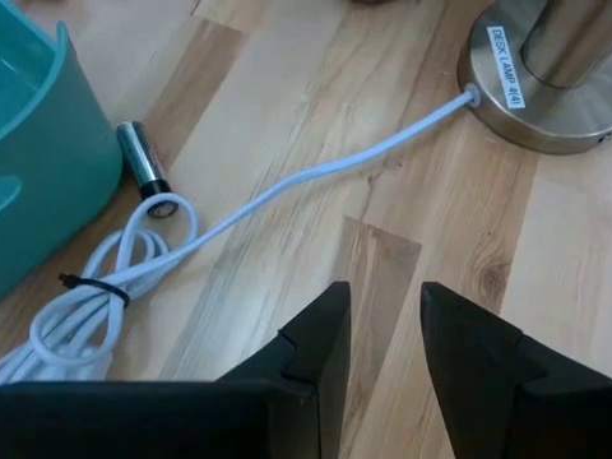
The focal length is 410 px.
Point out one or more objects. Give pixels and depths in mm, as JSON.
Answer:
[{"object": "battery", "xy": [142, 161], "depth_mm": 203}]

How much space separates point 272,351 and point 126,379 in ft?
0.46

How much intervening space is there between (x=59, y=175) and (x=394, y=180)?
14.5 cm

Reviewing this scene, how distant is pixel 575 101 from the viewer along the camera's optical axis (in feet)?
0.67

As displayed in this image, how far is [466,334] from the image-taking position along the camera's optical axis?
72 mm

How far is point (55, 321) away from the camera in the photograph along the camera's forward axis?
0.539ft

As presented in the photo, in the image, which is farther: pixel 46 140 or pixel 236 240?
pixel 236 240

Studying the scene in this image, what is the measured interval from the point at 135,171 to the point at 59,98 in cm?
6.3

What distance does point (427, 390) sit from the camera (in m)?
0.18

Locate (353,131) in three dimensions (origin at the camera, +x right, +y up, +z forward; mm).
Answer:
(26, 52, 220)

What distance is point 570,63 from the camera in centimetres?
18.8

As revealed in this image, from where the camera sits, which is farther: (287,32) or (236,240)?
(287,32)

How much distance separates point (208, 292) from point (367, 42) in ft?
0.55

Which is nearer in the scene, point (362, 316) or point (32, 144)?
point (32, 144)

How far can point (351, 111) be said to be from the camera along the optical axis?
225 millimetres

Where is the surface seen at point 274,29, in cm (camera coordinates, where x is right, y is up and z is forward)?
(-1.8, 11.7, 24.5)

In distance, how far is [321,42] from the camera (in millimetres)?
241

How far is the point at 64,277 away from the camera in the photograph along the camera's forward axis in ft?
0.56
